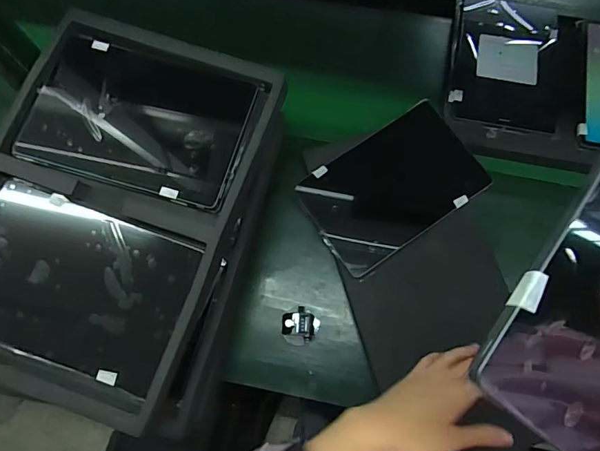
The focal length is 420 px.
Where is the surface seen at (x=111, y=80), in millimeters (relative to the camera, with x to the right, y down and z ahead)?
(-301, -233, 696)

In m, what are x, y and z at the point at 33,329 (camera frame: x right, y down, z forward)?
(-0.292, 0.114, 0.481)

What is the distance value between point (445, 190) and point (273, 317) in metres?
0.32

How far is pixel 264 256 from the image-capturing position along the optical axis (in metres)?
0.65

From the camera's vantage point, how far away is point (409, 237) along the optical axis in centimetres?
59.1

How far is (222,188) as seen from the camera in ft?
1.61

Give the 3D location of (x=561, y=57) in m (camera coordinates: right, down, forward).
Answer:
(0.471, -0.302, 0.719)

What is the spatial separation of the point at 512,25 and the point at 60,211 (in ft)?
2.58

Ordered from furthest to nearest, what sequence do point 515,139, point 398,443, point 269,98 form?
1. point 515,139
2. point 269,98
3. point 398,443

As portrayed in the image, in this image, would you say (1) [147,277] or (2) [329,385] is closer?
(1) [147,277]

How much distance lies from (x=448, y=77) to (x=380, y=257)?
36.3 cm

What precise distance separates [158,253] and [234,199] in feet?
0.35

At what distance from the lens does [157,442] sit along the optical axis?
41.24 inches

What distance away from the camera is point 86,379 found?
46.2 centimetres

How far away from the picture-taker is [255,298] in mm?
634

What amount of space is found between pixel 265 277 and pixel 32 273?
0.954 ft

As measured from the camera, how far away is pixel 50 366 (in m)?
0.47

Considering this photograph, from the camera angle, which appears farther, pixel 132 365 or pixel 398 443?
pixel 132 365

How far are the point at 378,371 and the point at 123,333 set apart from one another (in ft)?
1.09

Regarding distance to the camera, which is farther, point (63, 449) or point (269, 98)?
point (63, 449)

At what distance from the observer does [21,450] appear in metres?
1.28

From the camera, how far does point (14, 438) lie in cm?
129.0

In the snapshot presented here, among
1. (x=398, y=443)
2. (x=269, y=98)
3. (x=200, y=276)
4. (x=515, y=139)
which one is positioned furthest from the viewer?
(x=515, y=139)
